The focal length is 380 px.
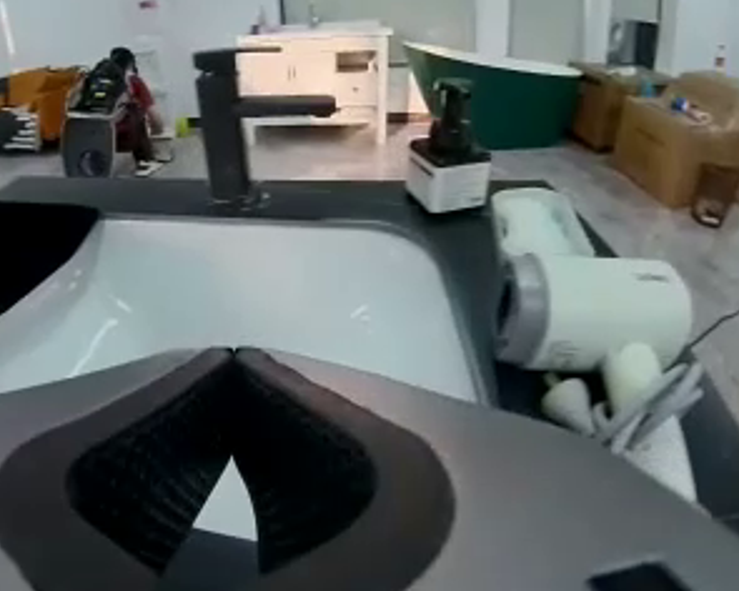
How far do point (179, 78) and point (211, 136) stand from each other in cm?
288.3

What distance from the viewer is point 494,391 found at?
0.275 metres

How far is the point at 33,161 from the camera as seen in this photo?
79.27 inches

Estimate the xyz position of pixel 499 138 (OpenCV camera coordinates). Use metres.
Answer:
(0.910, -0.968, 2.454)

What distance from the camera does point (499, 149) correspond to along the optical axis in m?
2.510

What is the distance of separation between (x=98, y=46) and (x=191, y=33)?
90.0cm

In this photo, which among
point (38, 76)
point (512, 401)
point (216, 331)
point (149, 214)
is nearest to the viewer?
point (512, 401)

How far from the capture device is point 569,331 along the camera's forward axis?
0.244 meters

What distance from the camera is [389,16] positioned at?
242.1cm

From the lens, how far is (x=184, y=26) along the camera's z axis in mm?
2144

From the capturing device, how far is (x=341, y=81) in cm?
221.3

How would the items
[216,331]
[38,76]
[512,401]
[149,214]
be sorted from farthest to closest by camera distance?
[38,76]
[149,214]
[216,331]
[512,401]

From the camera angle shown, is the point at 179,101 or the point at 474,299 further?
the point at 179,101

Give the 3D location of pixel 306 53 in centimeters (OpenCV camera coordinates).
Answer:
(-31.8, -149.8, 205.1)

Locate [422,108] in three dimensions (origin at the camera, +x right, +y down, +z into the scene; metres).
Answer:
(0.482, -1.413, 2.830)

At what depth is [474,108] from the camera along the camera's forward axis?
2269mm

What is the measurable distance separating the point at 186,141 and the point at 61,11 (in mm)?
1741

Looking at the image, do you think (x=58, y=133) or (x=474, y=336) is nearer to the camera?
(x=474, y=336)

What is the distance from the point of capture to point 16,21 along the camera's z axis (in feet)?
5.753

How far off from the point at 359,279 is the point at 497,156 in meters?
2.400

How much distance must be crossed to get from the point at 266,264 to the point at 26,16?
12.735ft

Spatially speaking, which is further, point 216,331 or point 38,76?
point 38,76

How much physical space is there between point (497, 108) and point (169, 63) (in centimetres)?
249.7
